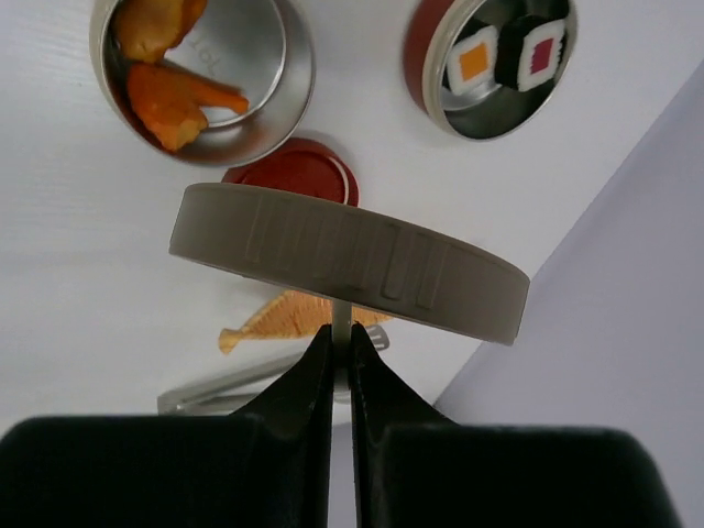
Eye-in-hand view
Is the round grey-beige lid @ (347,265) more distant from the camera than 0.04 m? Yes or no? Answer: Yes.
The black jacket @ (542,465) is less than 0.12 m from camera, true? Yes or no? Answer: I don't see the black jacket anywhere in the frame.
